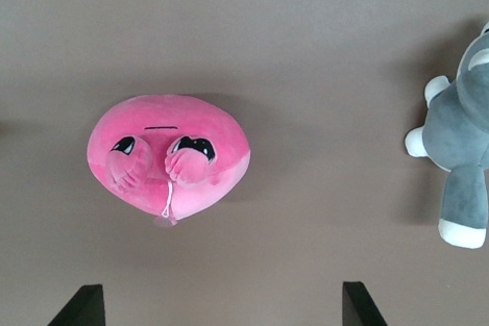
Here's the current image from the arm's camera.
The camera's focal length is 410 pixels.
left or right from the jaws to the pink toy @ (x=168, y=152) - left
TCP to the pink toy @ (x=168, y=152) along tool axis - 23.5 cm
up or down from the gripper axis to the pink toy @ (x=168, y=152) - up
